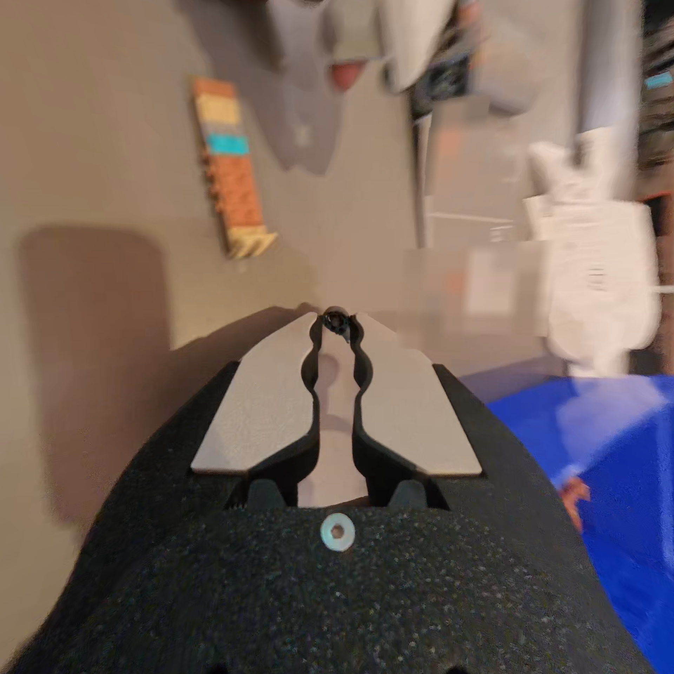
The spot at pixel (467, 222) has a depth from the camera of 23.8 centimetres.
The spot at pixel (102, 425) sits 12.0 centimetres from the camera.
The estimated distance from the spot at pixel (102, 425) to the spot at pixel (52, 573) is 5.7 centimetres.
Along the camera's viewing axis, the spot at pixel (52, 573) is 11.1 centimetres out.
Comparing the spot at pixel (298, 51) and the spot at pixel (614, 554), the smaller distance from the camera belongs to the spot at pixel (298, 51).
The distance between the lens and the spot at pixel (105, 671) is 3.6 centimetres.
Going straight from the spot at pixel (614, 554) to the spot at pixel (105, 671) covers 45.9 centimetres.
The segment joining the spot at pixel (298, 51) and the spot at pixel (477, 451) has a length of 22.4 centimetres.
